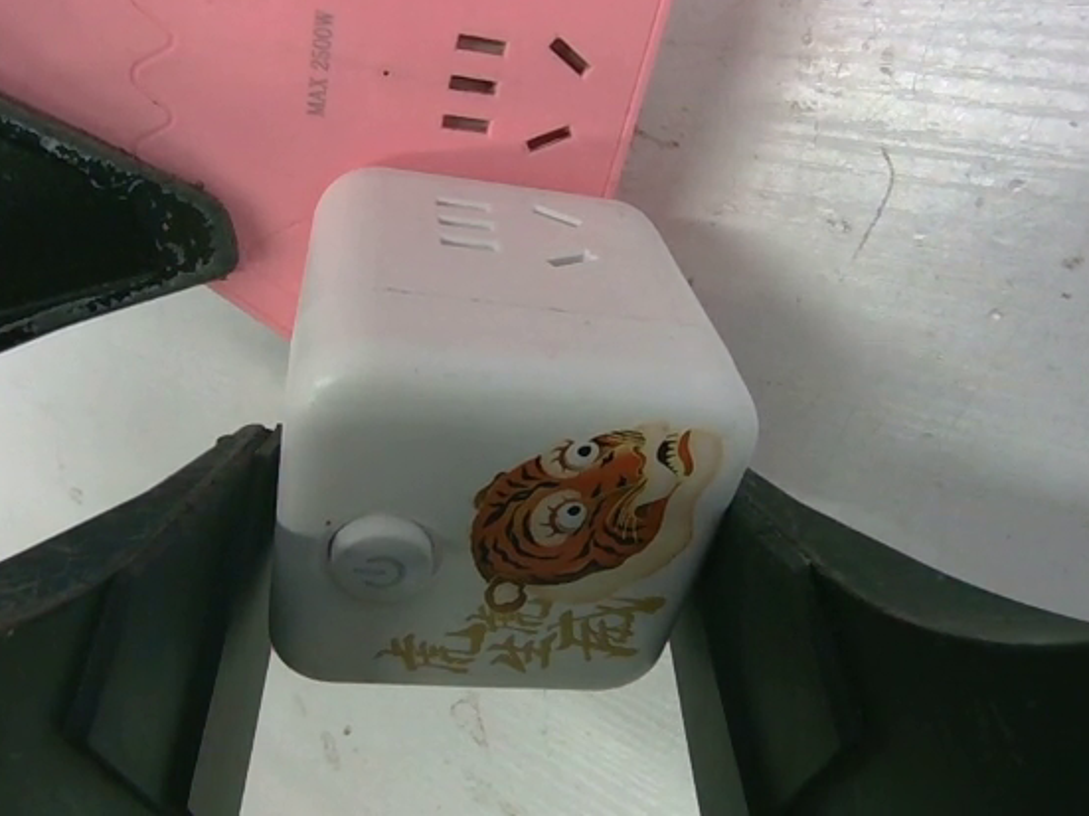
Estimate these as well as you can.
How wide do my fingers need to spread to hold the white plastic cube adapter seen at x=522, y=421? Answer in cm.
approx. 5.5 centimeters
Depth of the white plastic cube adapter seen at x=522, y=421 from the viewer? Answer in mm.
approx. 97 millimeters
